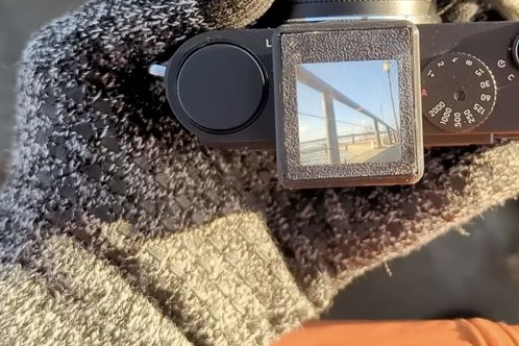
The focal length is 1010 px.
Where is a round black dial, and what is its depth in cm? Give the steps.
Position in the image: (456, 92)
Endpoints: (455, 52), (458, 131)
Size in the image = sqrt((458 - 455)^2 + (131 - 52)^2) = 79 px
True size: about 2.1 cm
Depth = focal length * true size / size in the image = 1010 * 2.1 / 79 = 26.8 cm
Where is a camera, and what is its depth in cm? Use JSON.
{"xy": [387, 54], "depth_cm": 26.5}
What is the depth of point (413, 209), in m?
0.317
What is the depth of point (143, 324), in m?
0.288
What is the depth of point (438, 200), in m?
0.314
